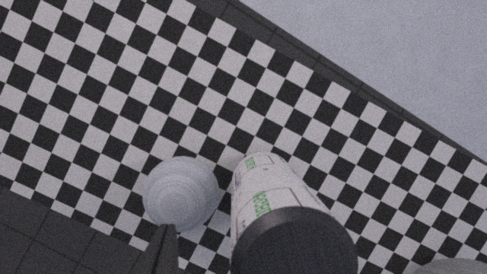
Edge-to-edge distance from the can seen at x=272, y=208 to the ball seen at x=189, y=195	1.0 centimetres
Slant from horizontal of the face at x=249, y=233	46°
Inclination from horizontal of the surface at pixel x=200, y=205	37°
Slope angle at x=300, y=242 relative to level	0°
